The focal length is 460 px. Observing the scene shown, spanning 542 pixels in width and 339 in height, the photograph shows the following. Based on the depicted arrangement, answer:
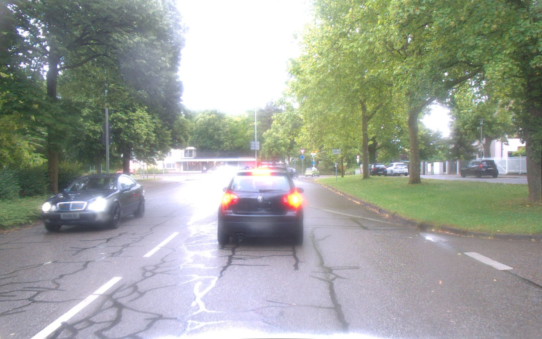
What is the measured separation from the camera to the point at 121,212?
12.2 meters

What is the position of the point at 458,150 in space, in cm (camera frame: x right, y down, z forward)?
(2300, -197, 5722)

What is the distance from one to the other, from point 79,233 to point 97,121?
28.9 meters

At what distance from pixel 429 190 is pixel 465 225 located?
10.9m

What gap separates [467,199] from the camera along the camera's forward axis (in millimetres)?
16190

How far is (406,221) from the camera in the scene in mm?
13785

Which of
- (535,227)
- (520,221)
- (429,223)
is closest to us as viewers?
(535,227)

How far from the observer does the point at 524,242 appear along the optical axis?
9.40 metres

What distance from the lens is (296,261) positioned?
7599mm

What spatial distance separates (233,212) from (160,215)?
685cm

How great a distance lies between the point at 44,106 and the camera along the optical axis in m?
15.6

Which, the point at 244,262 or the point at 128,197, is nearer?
the point at 244,262

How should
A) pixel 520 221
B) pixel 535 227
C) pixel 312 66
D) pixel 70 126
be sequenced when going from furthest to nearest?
pixel 312 66 > pixel 70 126 > pixel 520 221 > pixel 535 227

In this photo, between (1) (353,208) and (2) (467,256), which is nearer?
(2) (467,256)

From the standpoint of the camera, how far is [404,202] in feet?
57.1

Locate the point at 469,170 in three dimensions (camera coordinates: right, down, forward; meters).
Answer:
(17.15, 0.31, 40.40)

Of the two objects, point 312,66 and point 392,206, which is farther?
point 312,66

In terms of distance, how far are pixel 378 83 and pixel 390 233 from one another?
19.5m

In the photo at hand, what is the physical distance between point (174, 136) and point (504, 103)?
42291 mm

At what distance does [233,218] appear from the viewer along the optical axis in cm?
852

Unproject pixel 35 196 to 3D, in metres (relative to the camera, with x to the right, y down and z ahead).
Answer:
(-8.54, 1.00, 16.24)

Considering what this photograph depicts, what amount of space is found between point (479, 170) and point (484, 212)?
92.8 ft

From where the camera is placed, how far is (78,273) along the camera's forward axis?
653 centimetres
